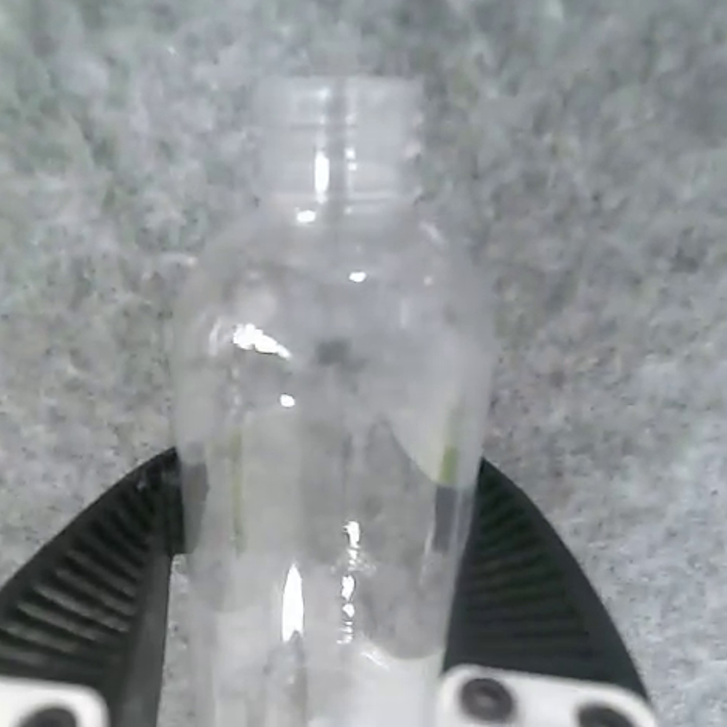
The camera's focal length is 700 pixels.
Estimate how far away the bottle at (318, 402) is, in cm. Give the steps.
Actual size ≈ 5.4 cm
Edge pixels: (175, 402), (488, 402)
Size in the image = 488 - 175 = 313 px
Distance = focal length * actual size / size in the image = 700 * 5.4 / 313 = 12.1 cm
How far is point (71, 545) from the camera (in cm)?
10.4
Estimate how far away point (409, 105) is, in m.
0.106
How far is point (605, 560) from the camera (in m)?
0.141
